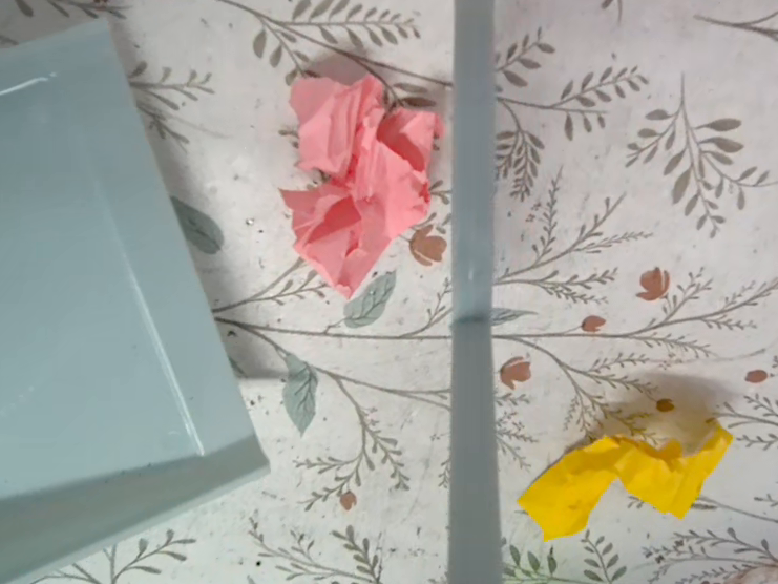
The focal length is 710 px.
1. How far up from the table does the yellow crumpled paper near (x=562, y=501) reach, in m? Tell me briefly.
It's 0.031 m tall.
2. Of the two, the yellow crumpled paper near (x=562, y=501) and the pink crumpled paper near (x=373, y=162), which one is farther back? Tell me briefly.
I think the yellow crumpled paper.
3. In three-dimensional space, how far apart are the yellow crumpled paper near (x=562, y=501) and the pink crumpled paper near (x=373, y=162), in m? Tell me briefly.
It comes to 0.143 m.
